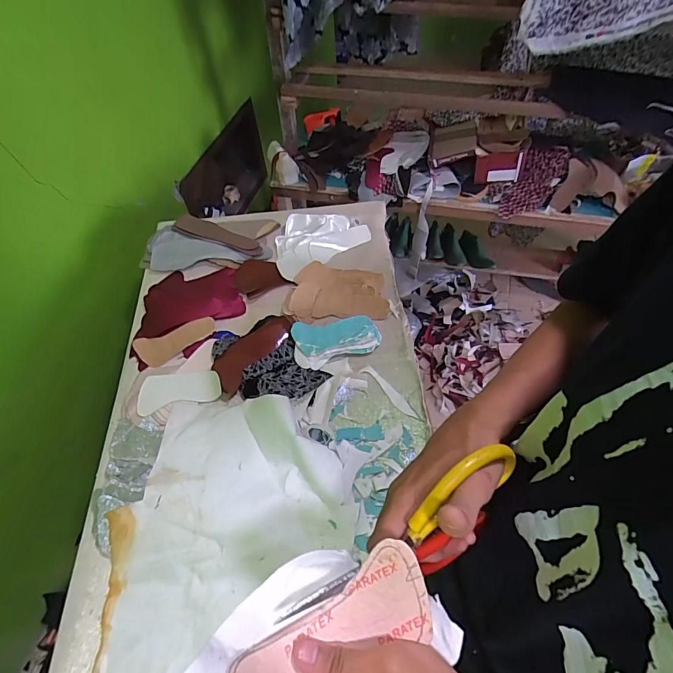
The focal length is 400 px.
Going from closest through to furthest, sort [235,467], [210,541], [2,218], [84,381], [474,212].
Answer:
[210,541] < [235,467] < [2,218] < [84,381] < [474,212]

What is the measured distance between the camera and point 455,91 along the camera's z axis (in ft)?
4.07

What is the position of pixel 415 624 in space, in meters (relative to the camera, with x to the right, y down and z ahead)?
(0.052, 0.190, 0.261)

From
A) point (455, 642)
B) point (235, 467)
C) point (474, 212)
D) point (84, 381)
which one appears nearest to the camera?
point (455, 642)

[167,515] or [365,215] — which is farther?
[365,215]

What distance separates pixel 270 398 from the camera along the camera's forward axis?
72.3 centimetres

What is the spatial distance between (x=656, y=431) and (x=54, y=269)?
1.23 metres

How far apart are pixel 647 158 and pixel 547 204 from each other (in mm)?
354

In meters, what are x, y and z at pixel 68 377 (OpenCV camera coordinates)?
(-0.763, 0.117, 1.126)

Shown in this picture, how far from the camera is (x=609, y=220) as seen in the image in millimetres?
1190

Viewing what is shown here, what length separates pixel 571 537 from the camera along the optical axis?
245mm

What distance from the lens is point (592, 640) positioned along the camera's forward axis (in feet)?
0.76

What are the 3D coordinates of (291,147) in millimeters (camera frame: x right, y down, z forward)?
(-173, -721, 1508)

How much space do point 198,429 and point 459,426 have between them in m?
0.55

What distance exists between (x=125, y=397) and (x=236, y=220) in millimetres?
521

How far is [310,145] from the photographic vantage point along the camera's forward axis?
1.36m

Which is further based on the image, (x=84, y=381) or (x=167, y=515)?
(x=84, y=381)

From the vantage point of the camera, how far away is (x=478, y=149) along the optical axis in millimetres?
1183

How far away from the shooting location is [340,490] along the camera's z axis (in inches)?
25.76

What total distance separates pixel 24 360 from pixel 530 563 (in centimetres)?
125.1

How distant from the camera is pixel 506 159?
119.2 cm

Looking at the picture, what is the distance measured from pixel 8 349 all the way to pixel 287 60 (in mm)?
1083

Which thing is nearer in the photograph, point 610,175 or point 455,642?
point 455,642
